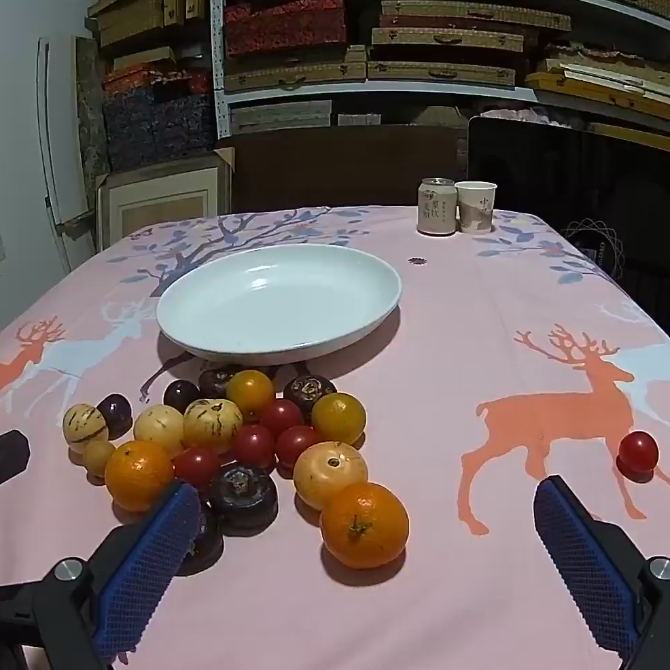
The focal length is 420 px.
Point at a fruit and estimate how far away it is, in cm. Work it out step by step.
Location: (363, 522)
Opposite edges: (322, 534), (407, 517)
Span in the image = √((407 - 322)² + (534 - 517)²) = 87 px
True span ≈ 4.3 cm
Depth = focal length × true span / span in the image = 420 × 4.3 / 87 = 20.8 cm
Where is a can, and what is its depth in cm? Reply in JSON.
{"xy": [435, 190], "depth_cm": 62.8}
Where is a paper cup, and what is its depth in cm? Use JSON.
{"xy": [473, 194], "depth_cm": 63.3}
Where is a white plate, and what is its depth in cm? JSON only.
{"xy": [280, 304], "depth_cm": 45.2}
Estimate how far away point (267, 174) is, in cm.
142.3
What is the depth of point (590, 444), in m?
0.275
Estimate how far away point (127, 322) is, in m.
0.441
